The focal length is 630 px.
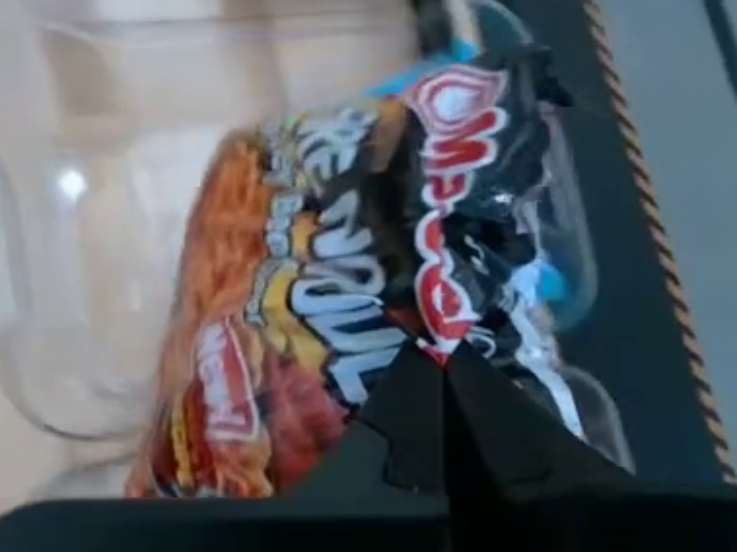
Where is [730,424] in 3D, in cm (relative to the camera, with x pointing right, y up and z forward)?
(86.9, -35.7, 150.2)

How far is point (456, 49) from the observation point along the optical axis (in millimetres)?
412

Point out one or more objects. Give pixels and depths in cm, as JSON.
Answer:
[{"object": "dark noodle packet", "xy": [337, 296], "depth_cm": 11.0}]

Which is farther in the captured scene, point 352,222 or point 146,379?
point 146,379

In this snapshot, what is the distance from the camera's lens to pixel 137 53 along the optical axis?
1.203 ft

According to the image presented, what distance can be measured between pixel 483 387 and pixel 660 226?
1.62m

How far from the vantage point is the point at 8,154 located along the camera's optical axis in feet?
1.10

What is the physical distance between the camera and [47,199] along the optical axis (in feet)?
1.11

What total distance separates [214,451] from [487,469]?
62 millimetres

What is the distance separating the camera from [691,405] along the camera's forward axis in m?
1.48

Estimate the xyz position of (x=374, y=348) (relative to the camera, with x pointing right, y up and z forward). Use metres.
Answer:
(0.001, -0.012, 0.104)

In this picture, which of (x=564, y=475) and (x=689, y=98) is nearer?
(x=564, y=475)

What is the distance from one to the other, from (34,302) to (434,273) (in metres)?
0.29

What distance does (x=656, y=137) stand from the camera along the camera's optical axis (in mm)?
1590

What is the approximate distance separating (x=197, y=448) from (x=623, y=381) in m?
1.48

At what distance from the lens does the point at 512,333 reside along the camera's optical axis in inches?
4.48

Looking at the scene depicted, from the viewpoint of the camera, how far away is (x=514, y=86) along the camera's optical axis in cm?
12.7

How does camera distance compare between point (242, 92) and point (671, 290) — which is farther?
point (671, 290)
